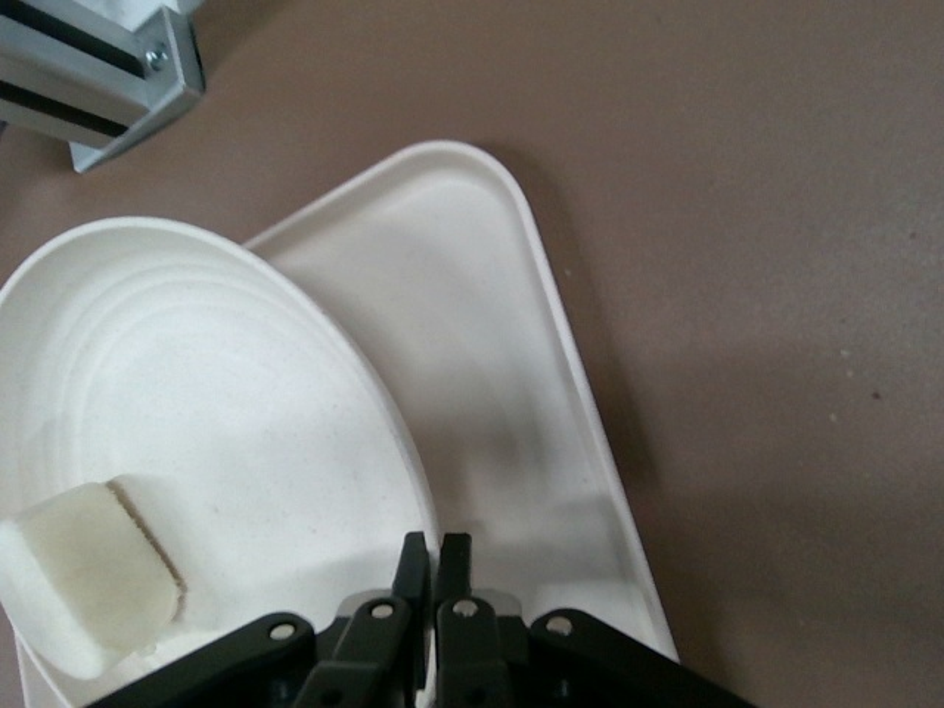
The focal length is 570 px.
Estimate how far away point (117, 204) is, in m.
0.265
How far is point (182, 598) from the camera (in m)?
0.220
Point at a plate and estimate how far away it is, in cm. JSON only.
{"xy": [223, 400], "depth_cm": 19.6}
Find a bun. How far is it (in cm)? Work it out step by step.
Location: (89, 577)
Endpoints: (36, 504), (129, 654)
Apparent size = √((129 − 36)² + (654 − 504)²) = 176 px
True size ≈ 6.2 cm
Distance = focal length × true size ÷ apparent size = 570 × 6.2 ÷ 176 = 20.1 cm
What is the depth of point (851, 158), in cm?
13.7
